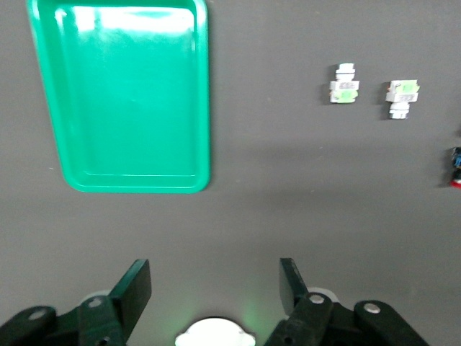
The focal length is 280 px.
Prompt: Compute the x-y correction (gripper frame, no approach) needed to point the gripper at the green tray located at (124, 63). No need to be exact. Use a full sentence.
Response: In the gripper's frame, pointing the fingers straight at the green tray located at (124, 63) calls for a shift of 17 centimetres to the left and 22 centimetres up.

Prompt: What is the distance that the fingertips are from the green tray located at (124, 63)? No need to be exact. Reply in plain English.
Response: Straight-line range from the fingertips to the green tray: 43 centimetres.

